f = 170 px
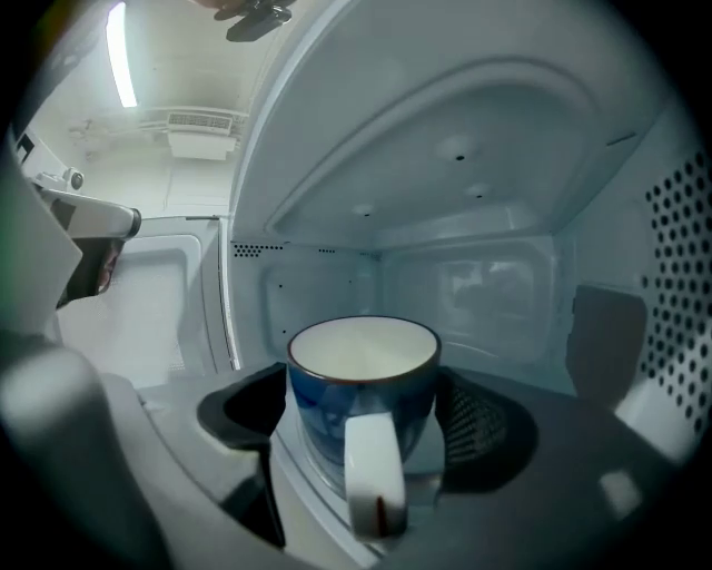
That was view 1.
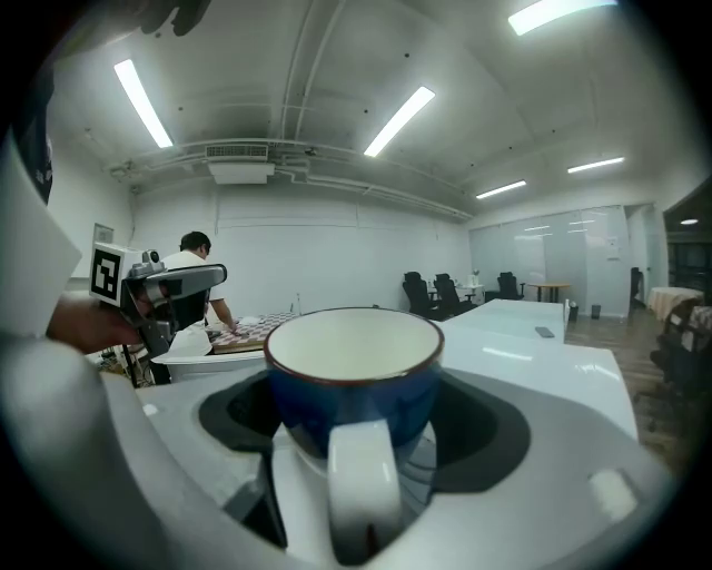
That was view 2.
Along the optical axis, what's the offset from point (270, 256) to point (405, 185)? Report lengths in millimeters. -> 1100
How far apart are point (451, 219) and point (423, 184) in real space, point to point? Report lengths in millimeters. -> 1560
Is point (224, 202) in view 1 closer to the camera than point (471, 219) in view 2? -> Yes.
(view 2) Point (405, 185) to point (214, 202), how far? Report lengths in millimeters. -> 4315
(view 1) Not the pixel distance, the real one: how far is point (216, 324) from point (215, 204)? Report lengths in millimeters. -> 3175
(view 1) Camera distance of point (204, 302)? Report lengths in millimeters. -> 165
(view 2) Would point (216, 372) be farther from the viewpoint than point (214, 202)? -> No.
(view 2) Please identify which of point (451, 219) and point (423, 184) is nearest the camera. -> point (423, 184)
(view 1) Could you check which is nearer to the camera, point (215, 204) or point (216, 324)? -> point (216, 324)
